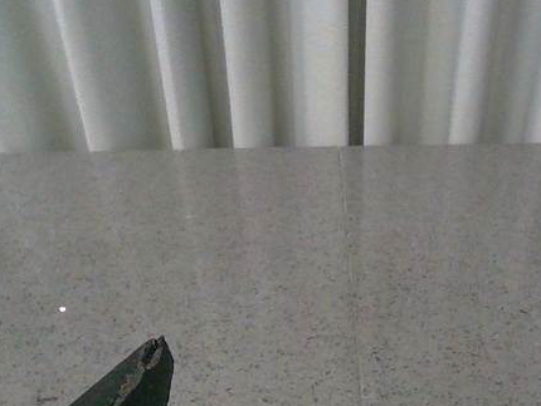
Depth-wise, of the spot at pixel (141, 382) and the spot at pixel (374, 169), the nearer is the spot at pixel (141, 382).
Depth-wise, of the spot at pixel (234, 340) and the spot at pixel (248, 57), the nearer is the spot at pixel (234, 340).
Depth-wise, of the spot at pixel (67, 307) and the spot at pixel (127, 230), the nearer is the spot at pixel (67, 307).
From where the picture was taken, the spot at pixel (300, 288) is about 381 millimeters away.
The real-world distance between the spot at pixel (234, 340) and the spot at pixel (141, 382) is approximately 256 millimeters.
